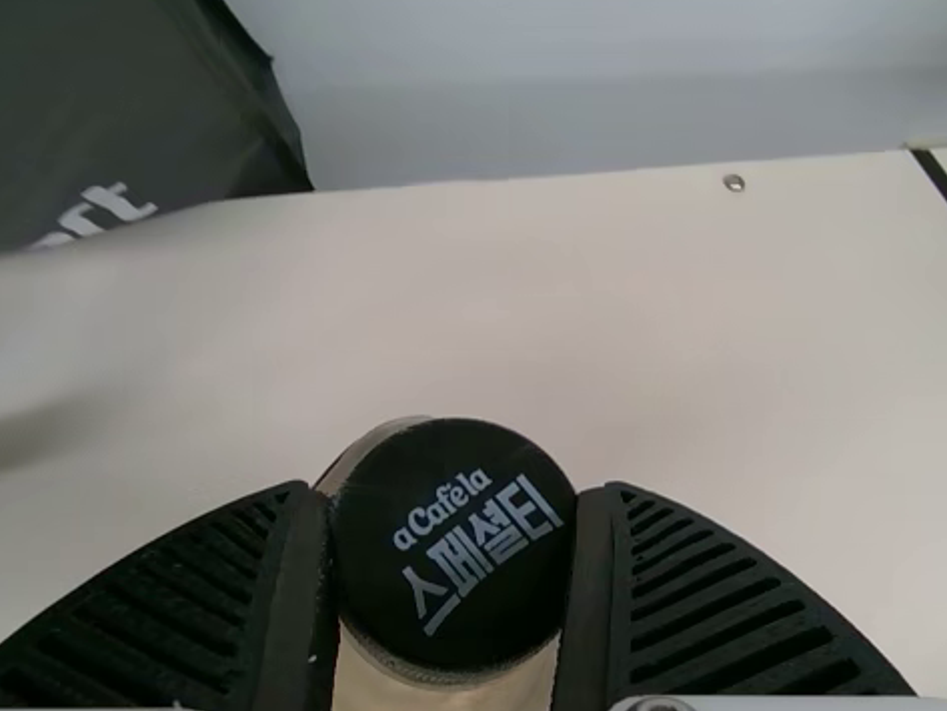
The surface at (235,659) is 23.2 cm above the tabletop.
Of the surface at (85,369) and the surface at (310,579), the surface at (85,369) is lower.
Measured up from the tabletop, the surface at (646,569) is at 22.9 cm.
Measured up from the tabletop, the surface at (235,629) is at 22.8 cm.
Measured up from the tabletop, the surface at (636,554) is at 22.6 cm.
